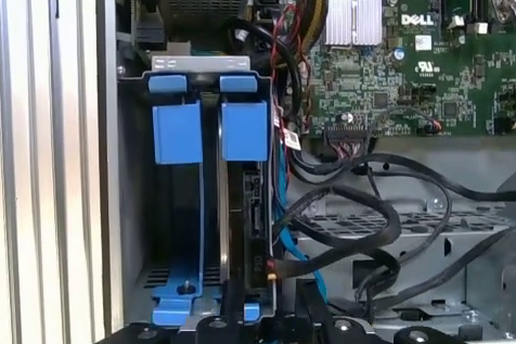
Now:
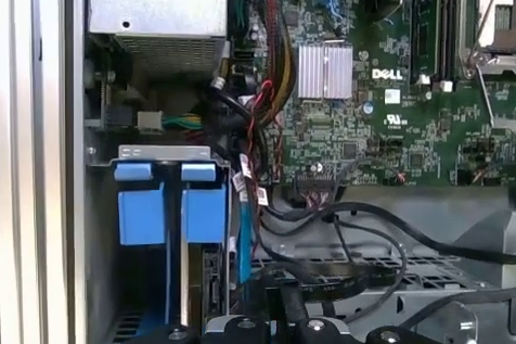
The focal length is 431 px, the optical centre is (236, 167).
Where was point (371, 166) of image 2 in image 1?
[403, 116]
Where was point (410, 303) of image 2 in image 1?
[458, 244]
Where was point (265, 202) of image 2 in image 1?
[297, 146]
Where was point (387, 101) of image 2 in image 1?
[418, 48]
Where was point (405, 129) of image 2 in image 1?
[438, 77]
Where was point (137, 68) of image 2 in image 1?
[163, 0]
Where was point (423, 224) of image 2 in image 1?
[459, 178]
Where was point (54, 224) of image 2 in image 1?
[74, 184]
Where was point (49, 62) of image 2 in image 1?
[66, 17]
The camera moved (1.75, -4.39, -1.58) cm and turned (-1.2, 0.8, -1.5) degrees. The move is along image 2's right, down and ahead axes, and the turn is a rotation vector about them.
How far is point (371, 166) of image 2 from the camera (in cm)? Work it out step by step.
Match in image 1: (403, 116)
Lens distortion: small
Corrected for the turn = (403, 116) rotated by (1.2, -0.8, 1.5) degrees = (398, 111)
Disparity in y = 111 - 166 = -55 px
Pixels from centre = 111 - 167 = -56 px
Depth = (focal length * move down - pixels from centre * move ahead) / disparity = (431 * (-4.39) - (-56) * (-1.58)) / (-55) = (-1892.09 - 88.48) / (-55) = -1980.57 / (-55) = 36.0 cm
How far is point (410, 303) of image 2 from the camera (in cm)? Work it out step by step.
Match in image 1: (458, 244)
Lens distortion: small
Corrected for the turn = (458, 244) rotated by (1.2, -0.8, 1.5) degrees = (448, 240)
Disparity in y = 240 - 303 = -63 px
Pixels from centre = 240 - 167 = 73 px
Depth = (focal length * move down - pixels from centre * move ahead) / disparity = (431 * (-4.39) - 73 * (-1.58)) / (-63) = (-1892.09 - (-115.34)) / (-63) = -1776.75 / (-63) = 28.2 cm
